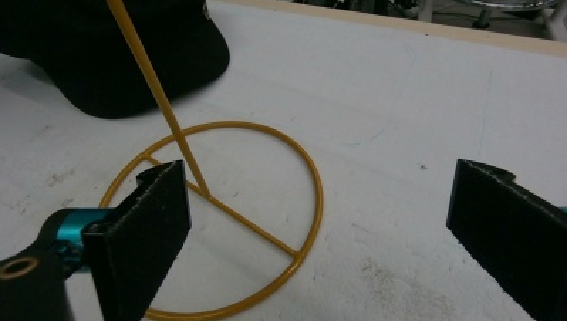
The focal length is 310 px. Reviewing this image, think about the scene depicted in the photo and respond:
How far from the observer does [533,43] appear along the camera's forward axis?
0.33 metres

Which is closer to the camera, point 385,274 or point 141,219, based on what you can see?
point 141,219

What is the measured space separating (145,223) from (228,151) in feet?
0.59

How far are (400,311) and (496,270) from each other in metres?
0.10

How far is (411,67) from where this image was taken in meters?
0.31

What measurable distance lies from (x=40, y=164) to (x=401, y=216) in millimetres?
286

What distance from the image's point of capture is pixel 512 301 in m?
0.16

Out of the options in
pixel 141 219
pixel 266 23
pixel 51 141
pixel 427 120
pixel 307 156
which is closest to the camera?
pixel 141 219

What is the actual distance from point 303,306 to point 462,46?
1.024ft

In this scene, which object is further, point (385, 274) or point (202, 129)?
point (202, 129)

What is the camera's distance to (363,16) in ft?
1.28

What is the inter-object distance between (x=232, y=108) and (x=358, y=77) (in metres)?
0.13

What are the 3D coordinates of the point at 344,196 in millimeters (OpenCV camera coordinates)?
(42, 25, 212)

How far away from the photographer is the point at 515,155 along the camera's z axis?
0.22m

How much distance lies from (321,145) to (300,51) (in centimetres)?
14.5

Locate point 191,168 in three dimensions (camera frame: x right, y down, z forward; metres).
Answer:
(-0.057, 0.005, 0.191)

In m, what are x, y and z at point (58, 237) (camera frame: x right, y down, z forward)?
(-0.048, 0.017, 0.067)

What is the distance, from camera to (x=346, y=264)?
0.18 meters

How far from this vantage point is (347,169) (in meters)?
0.23

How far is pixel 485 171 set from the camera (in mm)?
82

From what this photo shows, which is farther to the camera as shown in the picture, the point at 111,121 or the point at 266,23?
the point at 266,23

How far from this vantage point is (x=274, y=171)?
0.759ft

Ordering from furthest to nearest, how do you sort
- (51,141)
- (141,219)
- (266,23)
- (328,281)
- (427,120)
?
(266,23), (51,141), (427,120), (328,281), (141,219)
